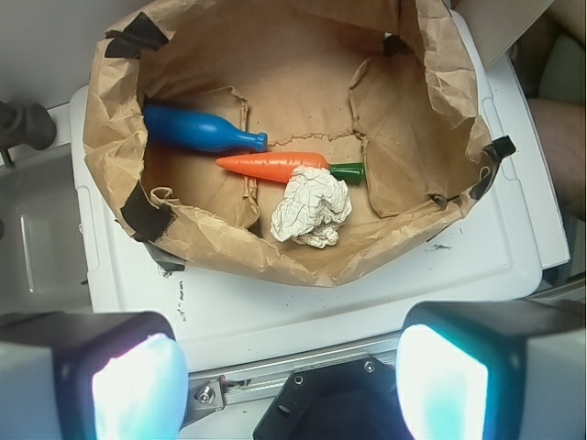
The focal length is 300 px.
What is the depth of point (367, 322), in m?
0.265
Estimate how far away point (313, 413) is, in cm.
23.2
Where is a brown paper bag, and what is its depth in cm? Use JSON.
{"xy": [304, 72], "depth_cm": 28.8}
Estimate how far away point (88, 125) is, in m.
0.185
